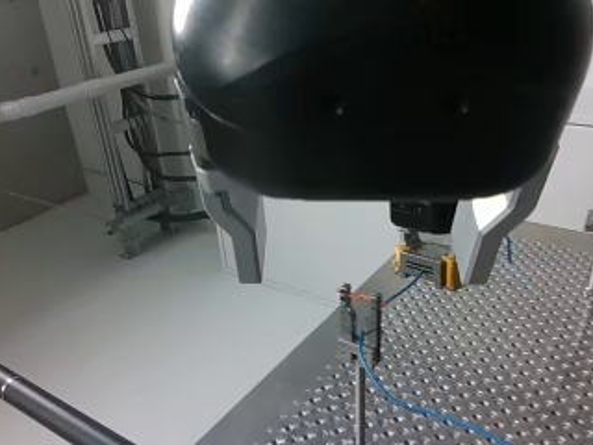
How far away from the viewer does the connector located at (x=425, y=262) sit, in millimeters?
501 mm
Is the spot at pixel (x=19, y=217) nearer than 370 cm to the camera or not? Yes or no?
yes
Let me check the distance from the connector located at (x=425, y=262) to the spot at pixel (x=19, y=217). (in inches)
100.3 in
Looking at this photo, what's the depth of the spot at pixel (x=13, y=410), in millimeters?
1582 mm
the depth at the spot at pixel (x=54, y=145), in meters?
2.721 m
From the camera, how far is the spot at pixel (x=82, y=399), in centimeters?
156.8 cm
